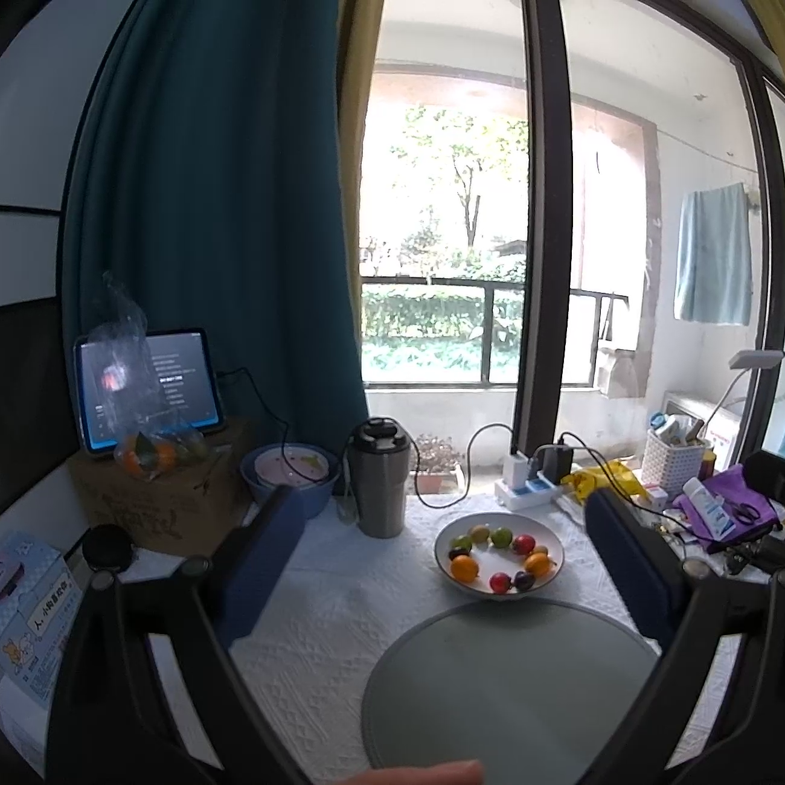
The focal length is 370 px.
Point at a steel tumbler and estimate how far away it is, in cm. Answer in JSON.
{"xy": [380, 477], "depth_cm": 48.7}
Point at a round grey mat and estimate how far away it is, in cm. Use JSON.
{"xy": [505, 689], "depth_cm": 27.5}
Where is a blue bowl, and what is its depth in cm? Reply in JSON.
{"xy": [291, 474], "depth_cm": 55.4}
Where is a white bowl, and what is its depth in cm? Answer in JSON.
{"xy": [546, 542], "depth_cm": 48.9}
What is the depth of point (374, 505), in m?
0.50
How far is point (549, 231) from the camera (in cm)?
62.7
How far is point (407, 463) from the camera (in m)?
0.50
